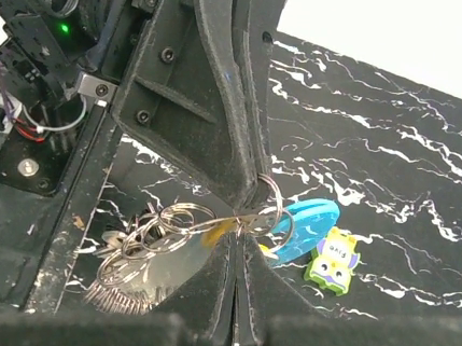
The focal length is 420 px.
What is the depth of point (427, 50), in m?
0.668
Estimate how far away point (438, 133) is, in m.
0.633
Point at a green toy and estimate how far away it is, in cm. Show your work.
Position in the image: (333, 264)
Endpoints: (323, 288), (346, 232)
Apparent size = √((346 - 323)² + (288 - 232)²) = 61 px
Real size ≈ 7.3 cm
Distance = focal length × real size / apparent size = 420 × 7.3 / 61 = 50.3 cm
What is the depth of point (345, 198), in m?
0.541
